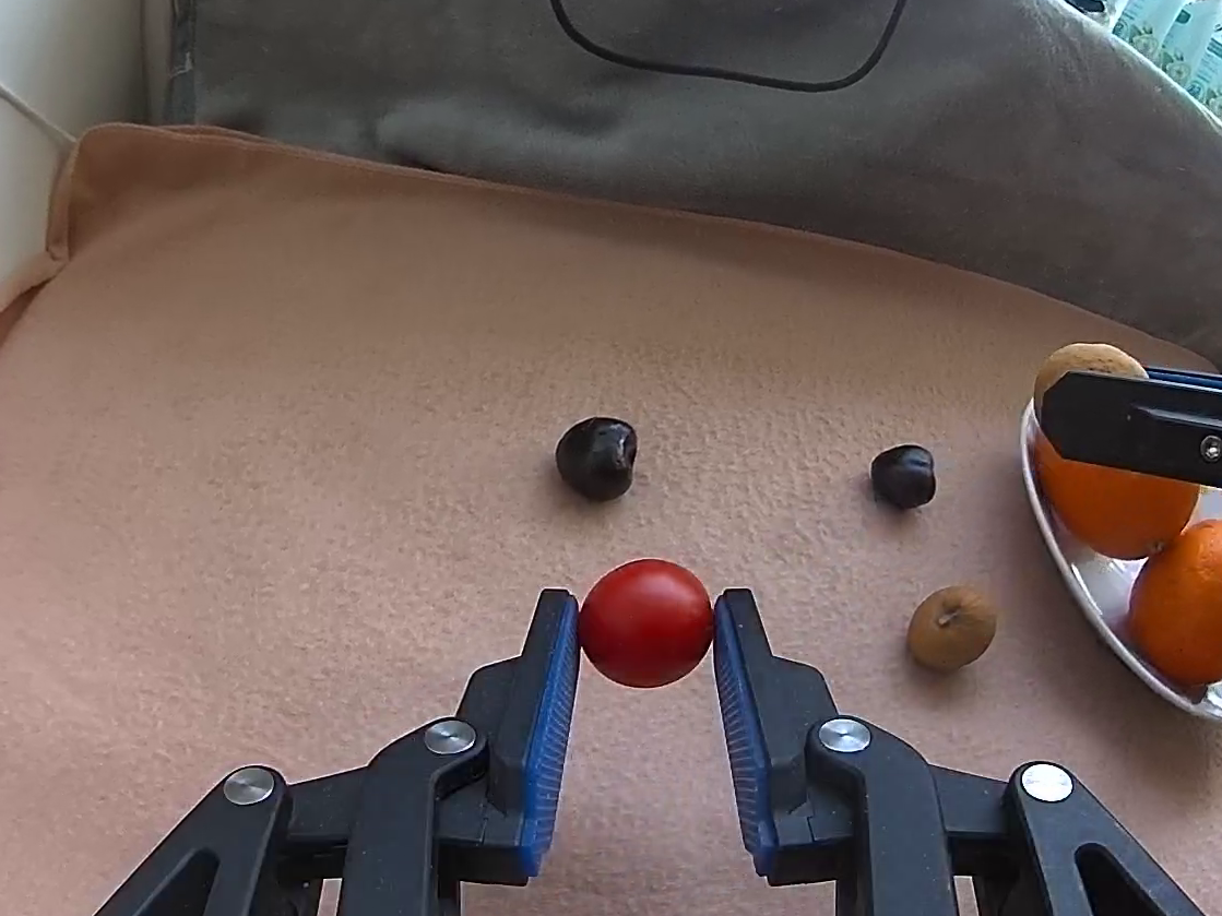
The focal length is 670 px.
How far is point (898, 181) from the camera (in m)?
0.295
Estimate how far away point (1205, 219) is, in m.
0.331
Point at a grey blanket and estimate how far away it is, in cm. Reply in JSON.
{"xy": [359, 3], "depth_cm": 23.4}
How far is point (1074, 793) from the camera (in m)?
0.061
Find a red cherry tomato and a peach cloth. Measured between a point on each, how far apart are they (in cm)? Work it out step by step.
Red cherry tomato: at (644, 615), depth: about 11.2 cm
Peach cloth: at (268, 496), depth: about 16.9 cm
Offset across the image: about 10.8 cm
Depth offset = 16.9 - 11.2 = 5.7 cm
Straight-line distance = sqrt(offset across the image^2 + depth offset^2) = sqrt(10.8^2 + 5.7^2) = 12.2 cm
